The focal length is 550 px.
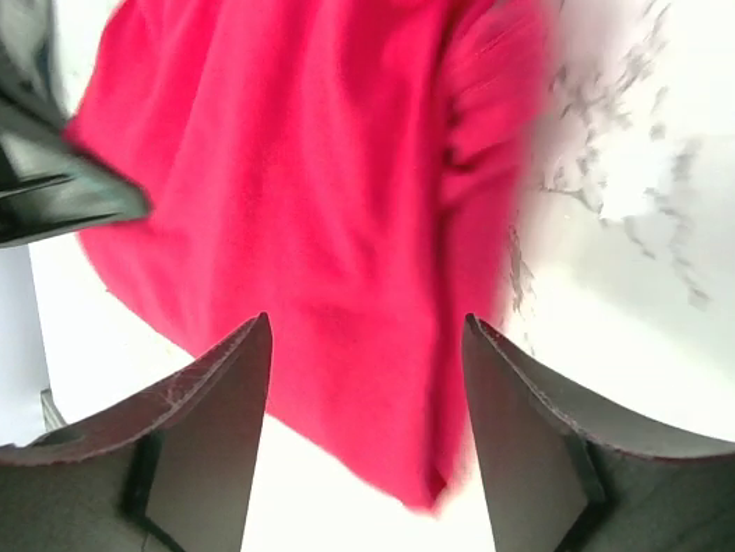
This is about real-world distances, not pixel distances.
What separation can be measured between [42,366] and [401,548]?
0.746 meters

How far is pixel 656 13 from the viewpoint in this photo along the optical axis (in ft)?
0.413

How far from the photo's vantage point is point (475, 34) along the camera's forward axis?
0.153m

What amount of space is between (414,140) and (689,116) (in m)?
0.076

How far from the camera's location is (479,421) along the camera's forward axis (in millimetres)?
129

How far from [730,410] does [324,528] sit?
219 mm

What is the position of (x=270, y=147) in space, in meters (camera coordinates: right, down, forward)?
(-0.038, -0.050, 0.212)

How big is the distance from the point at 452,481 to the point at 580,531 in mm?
145

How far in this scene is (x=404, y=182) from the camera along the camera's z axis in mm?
176

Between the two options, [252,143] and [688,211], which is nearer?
[688,211]

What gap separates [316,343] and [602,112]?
5.22 inches

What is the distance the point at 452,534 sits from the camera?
22.1cm

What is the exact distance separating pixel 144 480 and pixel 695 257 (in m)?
0.129

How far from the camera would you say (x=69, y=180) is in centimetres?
24.3

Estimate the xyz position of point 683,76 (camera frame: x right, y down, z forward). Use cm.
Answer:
(7.4, -4.7, 12.5)

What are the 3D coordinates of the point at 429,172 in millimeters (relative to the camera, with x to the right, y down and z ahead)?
(20, -33, 171)

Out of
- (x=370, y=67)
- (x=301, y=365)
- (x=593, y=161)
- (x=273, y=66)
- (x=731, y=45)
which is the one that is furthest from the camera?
(x=301, y=365)

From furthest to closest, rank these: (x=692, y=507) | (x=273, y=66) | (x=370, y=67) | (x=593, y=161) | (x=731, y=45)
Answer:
1. (x=273, y=66)
2. (x=370, y=67)
3. (x=593, y=161)
4. (x=731, y=45)
5. (x=692, y=507)

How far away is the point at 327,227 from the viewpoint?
201 mm

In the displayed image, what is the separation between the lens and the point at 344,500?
273mm

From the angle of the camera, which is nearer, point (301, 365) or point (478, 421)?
point (478, 421)

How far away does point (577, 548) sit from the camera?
0.069m

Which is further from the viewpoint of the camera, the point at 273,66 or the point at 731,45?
the point at 273,66
